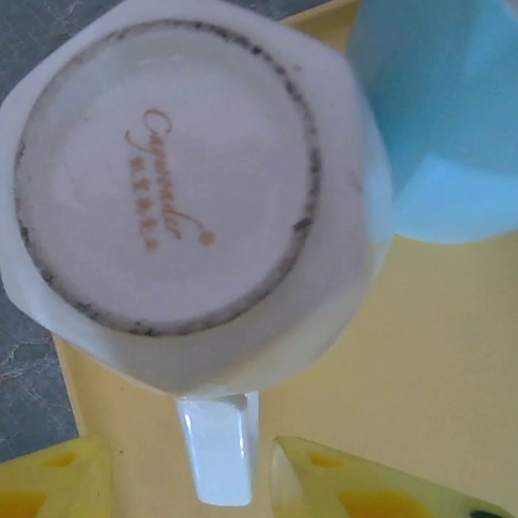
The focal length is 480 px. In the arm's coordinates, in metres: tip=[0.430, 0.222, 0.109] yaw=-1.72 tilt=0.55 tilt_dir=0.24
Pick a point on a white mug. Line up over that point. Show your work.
White mug: pixel (193, 176)
Where the gripper would land: (203, 446)
Offset right in the image ≈ 0.006 m, ignoring height (the point only appears left of the landing spot because of the viewpoint)
Offset up in the image ≈ 0.048 m
Image right, in the arm's axes = (cos(yaw), sin(yaw)) = (cos(-1.72), sin(-1.72)) = (-0.149, -0.989)
Image up, in the arm's axes = (-sin(yaw), cos(yaw)) = (0.989, -0.149)
Move = offset right · image right + offset up · image up = 0.006 · (-0.149, -0.989) + 0.048 · (0.989, -0.149) = (0.047, -0.013) m
Goal = tip + move = (0.430, 0.222) + (0.047, -0.013) = (0.477, 0.209) m
Length of the move = √(0.047² + (-0.013)²) = 0.049 m
Lined up before moving (within 0.02 m)? 0.049 ≥ 0.02, so no
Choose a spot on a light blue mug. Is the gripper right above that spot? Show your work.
Light blue mug: pixel (467, 68)
Where the gripper would land: (203, 446)
Offset right in the image ≈ 0.050 m
Offset up in the image ≈ 0.071 m
Image right, in the arm's axes = (cos(yaw), sin(yaw)) = (cos(-1.72), sin(-1.72)) = (-0.149, -0.989)
Image up, in the arm's axes = (-sin(yaw), cos(yaw)) = (0.989, -0.149)
Move = offset right · image right + offset up · image up = 0.050 · (-0.149, -0.989) + 0.071 · (0.989, -0.149) = (0.063, -0.060) m
Goal = tip + move = (0.430, 0.222) + (0.063, -0.060) = (0.493, 0.162) m
Length of the move = √(0.063² + (-0.060)²) = 0.087 m
Lined up (within 0.02 m)? 0.087 ≥ 0.02, so no
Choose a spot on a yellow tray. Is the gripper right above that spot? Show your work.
Yellow tray: pixel (451, 381)
Where the gripper would land: (203, 446)
Offset right in the image ≈ 0.070 m
Offset up in the image ≈ 0.003 m
Image right, in the arm's axes = (cos(yaw), sin(yaw)) = (cos(-1.72), sin(-1.72)) = (-0.149, -0.989)
Image up, in the arm's axes = (-sin(yaw), cos(yaw)) = (0.989, -0.149)
Move = offset right · image right + offset up · image up = 0.070 · (-0.149, -0.989) + 0.003 · (0.989, -0.149) = (-0.007, -0.070) m
Goal = tip + move = (0.430, 0.222) + (-0.007, -0.070) = (0.423, 0.152) m
Length of the move = √((-0.007)² + (-0.070)²) = 0.070 m
Lined up (within 0.02 m)? 0.070 ≥ 0.02, so no
